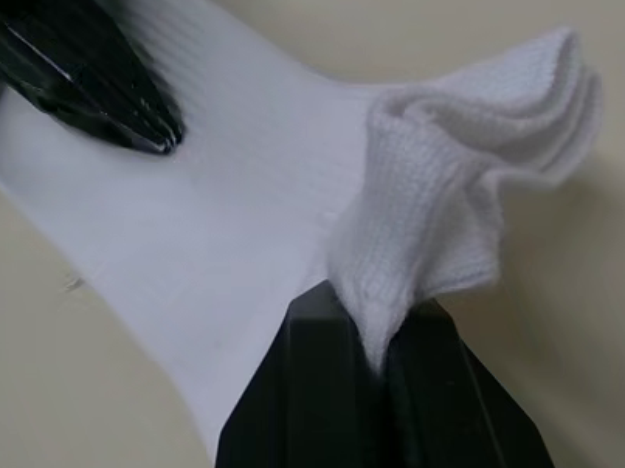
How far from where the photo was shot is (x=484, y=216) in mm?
79

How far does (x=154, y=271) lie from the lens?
14.5 centimetres

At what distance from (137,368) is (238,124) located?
66mm

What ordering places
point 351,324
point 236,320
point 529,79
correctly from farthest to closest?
point 236,320 > point 529,79 > point 351,324

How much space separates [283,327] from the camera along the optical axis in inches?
2.85

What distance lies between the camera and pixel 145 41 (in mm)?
180

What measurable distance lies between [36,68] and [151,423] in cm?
9.7

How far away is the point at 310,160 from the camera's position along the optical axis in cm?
14.4

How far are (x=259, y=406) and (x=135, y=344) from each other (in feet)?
0.277

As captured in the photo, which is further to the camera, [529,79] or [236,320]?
[236,320]

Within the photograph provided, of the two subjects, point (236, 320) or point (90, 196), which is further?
point (90, 196)

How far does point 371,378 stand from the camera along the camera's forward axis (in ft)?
0.229

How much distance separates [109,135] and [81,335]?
0.179ft

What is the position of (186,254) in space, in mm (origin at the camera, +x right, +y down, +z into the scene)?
(-30, 5, 144)

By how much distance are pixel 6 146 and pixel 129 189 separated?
0.048 meters

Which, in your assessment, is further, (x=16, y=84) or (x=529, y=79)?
(x=16, y=84)

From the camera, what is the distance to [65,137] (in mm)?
175

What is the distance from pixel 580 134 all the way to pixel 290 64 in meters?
0.087

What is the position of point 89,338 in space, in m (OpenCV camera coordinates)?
(-0.055, 0.026, 0.148)

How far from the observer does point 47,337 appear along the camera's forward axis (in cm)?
15.2

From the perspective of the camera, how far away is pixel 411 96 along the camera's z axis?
8.1 centimetres

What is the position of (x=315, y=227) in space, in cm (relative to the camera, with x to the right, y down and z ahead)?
(0.1, -0.1, 13.1)

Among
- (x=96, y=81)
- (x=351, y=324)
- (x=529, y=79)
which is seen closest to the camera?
(x=351, y=324)
